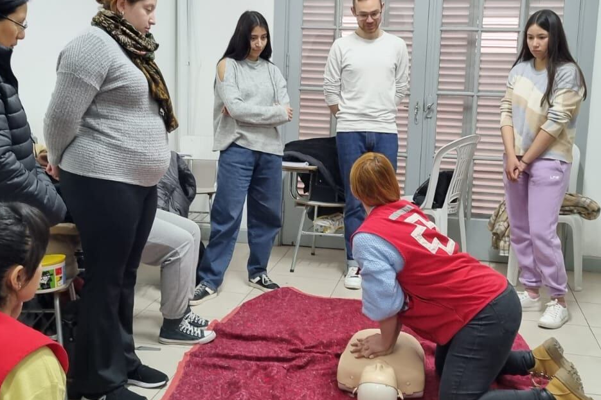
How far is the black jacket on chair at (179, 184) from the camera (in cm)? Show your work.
Endpoints: (182, 156), (163, 210)
Real size ≈ 31.4 cm
Apparent size = √((182 - 163)² + (210 - 156)²) = 57 px
Focal length ≈ 700 px
Depth = focal length · real size / apparent size = 700 · 31.4 / 57 = 385.6 cm
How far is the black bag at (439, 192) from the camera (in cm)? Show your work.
Endpoints: (446, 169), (434, 209)
Real size ≈ 25.0 cm
Apparent size = √((446 - 434)² + (209 - 169)²) = 42 px
Depth = focal length · real size / apparent size = 700 · 25.0 / 42 = 416.7 cm
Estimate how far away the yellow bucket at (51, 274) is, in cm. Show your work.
Endpoints: (52, 253), (52, 290)
Real size ≈ 12.9 cm
Apparent size = 290 - 253 = 37 px
Depth = focal length · real size / apparent size = 700 · 12.9 / 37 = 244.1 cm
